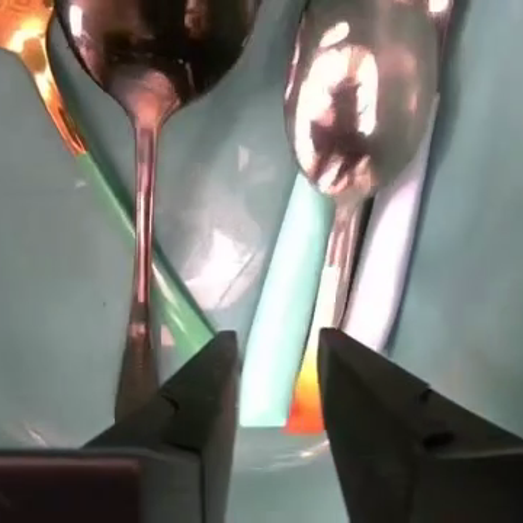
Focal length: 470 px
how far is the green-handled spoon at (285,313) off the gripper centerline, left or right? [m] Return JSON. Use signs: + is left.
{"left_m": -0.006}
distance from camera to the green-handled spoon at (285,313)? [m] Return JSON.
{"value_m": 0.151}
